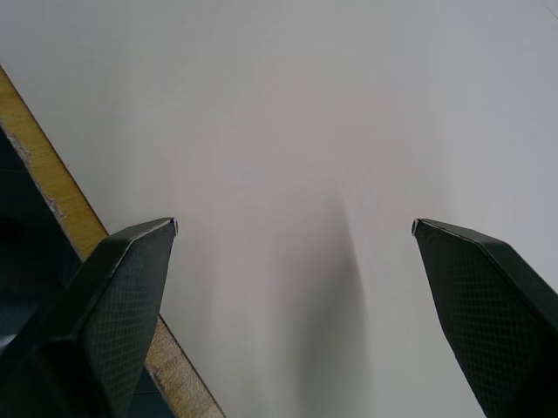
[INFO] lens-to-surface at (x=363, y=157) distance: 13.6 centimetres
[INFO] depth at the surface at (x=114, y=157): 10.2 centimetres
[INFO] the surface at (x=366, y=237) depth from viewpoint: 12.4 centimetres
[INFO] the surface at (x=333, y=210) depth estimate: 12.4 centimetres
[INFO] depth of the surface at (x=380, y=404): 10.6 centimetres
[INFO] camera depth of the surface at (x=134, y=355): 7.0 centimetres
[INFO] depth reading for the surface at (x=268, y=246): 11.1 centimetres
